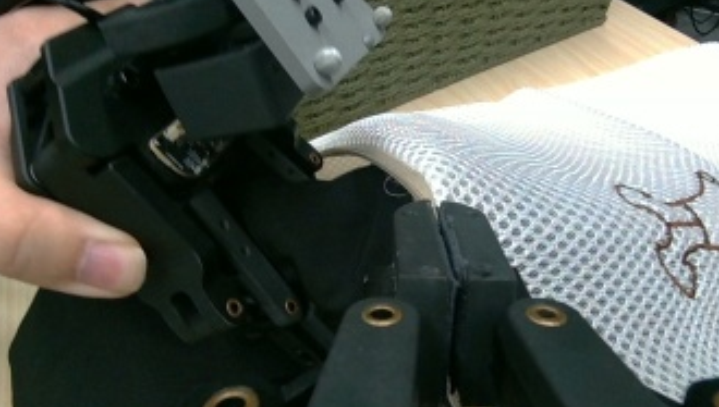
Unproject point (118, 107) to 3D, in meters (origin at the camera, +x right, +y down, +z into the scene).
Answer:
(-0.060, -0.024, 0.123)

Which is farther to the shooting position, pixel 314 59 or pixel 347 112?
pixel 347 112

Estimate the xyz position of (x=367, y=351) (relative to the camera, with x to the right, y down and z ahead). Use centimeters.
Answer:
(0.1, 2.0, 6.3)

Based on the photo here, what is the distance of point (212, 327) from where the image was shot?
13.6cm

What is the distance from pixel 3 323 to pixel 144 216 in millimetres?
214

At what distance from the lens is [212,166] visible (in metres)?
0.141

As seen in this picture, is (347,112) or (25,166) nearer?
(25,166)

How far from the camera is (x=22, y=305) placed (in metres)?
0.279

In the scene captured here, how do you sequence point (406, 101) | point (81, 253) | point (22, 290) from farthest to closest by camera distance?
point (406, 101), point (22, 290), point (81, 253)

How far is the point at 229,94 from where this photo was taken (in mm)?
115

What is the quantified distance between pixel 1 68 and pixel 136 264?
6.8 cm

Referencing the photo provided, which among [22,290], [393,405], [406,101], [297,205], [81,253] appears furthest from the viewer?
[406,101]

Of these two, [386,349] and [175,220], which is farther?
[175,220]

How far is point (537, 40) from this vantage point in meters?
0.392

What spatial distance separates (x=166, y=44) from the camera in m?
0.113

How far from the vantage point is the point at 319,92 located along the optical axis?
0.103 metres

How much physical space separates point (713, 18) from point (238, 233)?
1.897m

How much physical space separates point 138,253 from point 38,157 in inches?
1.32

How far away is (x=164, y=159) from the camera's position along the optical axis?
128 millimetres

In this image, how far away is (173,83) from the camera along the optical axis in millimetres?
117

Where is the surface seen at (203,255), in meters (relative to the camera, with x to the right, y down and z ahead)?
(-0.042, 0.014, 0.132)

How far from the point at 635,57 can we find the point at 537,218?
1.067ft

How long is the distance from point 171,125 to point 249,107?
0.028 m
